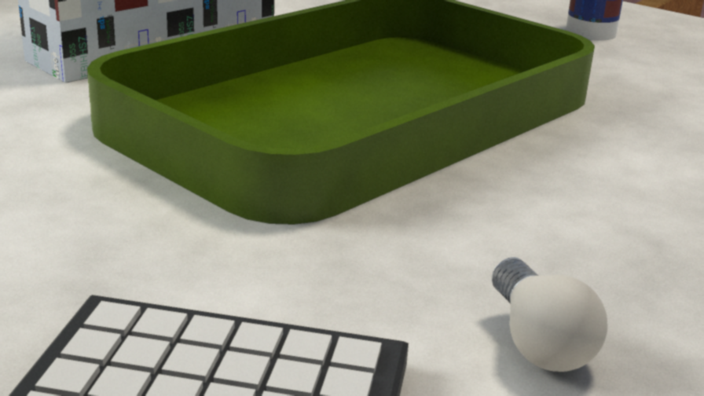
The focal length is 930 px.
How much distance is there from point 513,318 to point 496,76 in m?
0.341

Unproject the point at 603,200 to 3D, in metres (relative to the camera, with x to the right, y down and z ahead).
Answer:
(0.136, 0.001, 0.506)

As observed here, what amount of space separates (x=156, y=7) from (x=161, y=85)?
8.5cm

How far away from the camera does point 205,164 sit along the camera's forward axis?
0.475m

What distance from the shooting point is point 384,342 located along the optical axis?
13.98 inches

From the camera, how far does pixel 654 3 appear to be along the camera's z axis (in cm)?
244.0

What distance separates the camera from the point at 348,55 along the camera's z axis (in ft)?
2.293

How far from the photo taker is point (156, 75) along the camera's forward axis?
592mm

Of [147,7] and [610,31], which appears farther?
[610,31]

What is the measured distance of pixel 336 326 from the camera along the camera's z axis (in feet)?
1.272

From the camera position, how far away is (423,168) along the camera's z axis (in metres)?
0.519

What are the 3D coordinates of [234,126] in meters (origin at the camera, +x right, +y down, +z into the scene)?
(-0.071, -0.044, 0.566)

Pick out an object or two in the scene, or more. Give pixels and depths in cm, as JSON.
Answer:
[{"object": "tray", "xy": [333, 98], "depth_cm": 61.6}, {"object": "bulb", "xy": [551, 316], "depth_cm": 34.8}]

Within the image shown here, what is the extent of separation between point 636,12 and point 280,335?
0.630 m

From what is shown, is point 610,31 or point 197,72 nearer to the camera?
point 197,72

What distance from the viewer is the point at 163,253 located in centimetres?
43.4

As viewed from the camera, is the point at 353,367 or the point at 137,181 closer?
the point at 353,367

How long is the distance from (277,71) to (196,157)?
0.642ft
